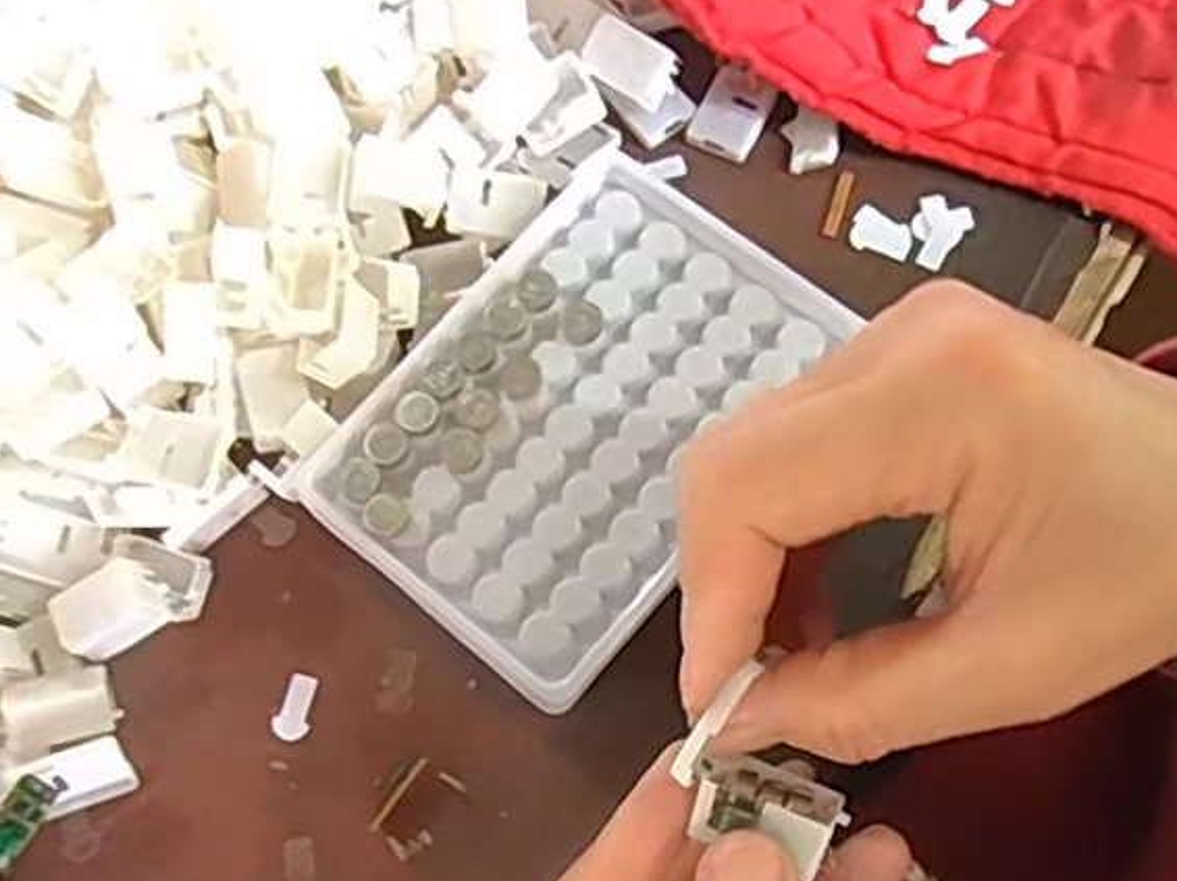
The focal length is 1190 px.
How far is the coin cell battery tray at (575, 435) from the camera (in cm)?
31.9
